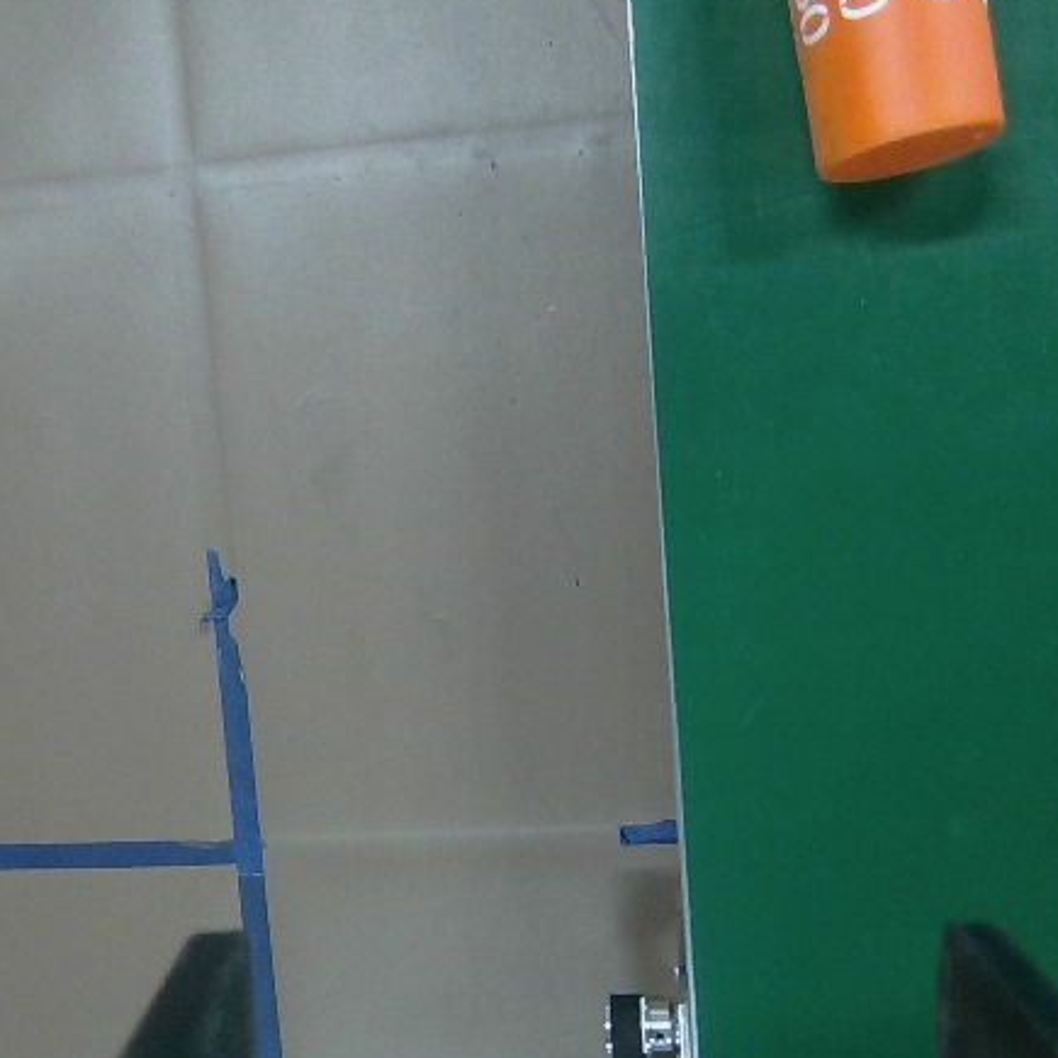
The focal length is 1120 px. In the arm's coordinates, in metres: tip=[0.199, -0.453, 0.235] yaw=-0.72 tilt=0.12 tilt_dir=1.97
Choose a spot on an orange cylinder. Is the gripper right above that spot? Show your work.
Orange cylinder: pixel (893, 37)
Where the gripper would land: (618, 685)
Gap right in the image ≈ 0.069 m
Gap up in the image ≈ 0.173 m
Image right, in the arm's axes = (cos(yaw), sin(yaw)) = (cos(-0.72), sin(-0.72)) = (0.752, -0.659)
Image up, in the arm's axes = (-sin(yaw), cos(yaw)) = (0.659, 0.752)
Move = gap right × image right + gap up × image up = 0.069 × (0.752, -0.659) + 0.173 × (0.659, 0.752) = (0.166, 0.085) m
Target = tip + move = (0.199, -0.453) + (0.166, 0.085) = (0.365, -0.368) m
Distance to move = √(0.166² + 0.085²) = 0.186 m
Lined up (within 0.02 m)? 0.186 ≥ 0.02, so no
